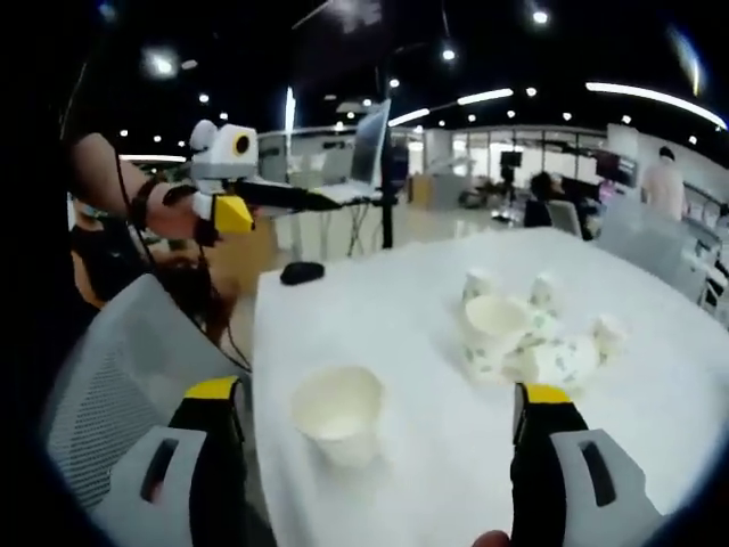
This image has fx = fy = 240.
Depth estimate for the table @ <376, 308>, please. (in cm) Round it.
Around 40 centimeters
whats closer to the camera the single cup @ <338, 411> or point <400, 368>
The single cup @ <338, 411>
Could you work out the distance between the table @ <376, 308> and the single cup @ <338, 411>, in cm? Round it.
Around 26 centimeters
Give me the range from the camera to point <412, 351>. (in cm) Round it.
Around 30 centimeters
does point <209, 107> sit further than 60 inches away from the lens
Yes
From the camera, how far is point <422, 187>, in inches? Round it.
Around 199 inches
